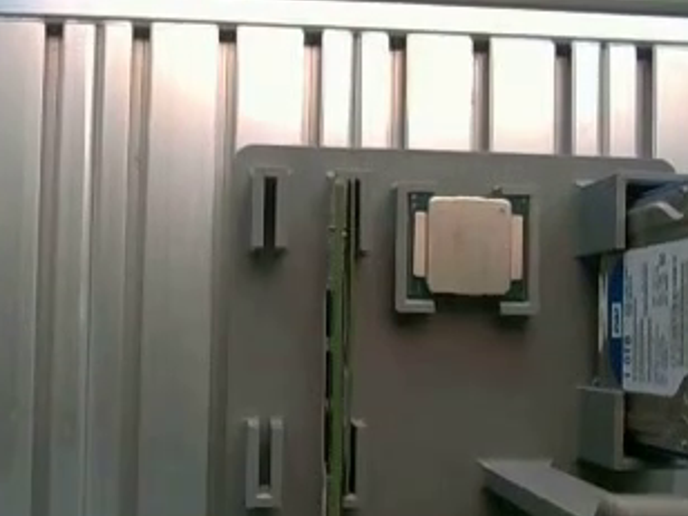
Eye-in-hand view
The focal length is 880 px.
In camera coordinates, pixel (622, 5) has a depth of 441mm.
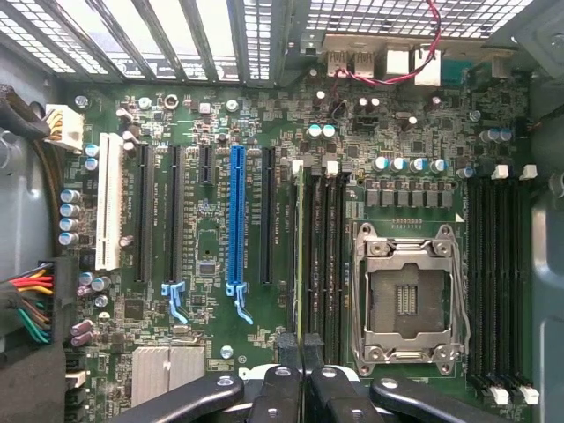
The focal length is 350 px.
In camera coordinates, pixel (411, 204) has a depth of 236mm.
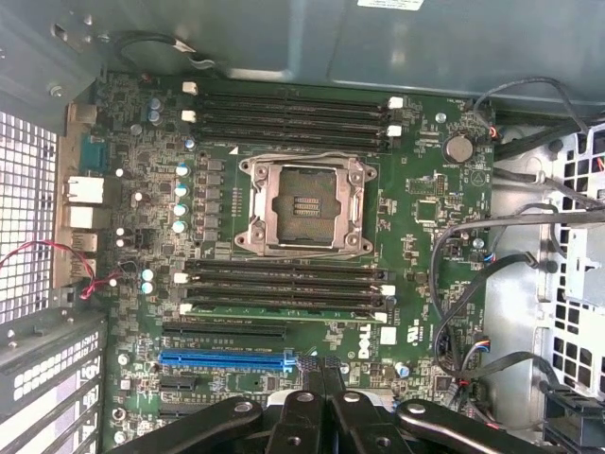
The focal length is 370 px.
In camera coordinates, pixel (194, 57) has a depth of 249mm.
